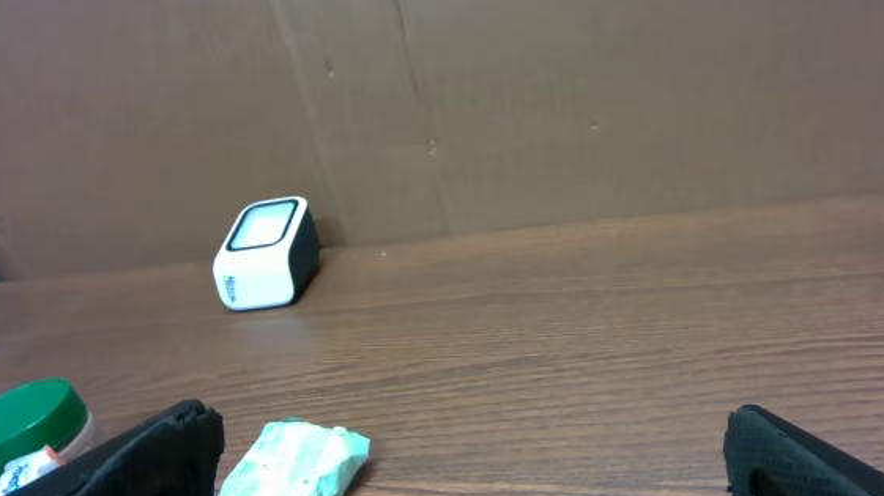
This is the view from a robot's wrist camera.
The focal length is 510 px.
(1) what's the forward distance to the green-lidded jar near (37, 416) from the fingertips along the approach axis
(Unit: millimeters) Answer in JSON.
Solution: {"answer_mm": 161}
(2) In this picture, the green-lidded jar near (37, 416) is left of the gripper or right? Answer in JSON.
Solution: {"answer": "left"}
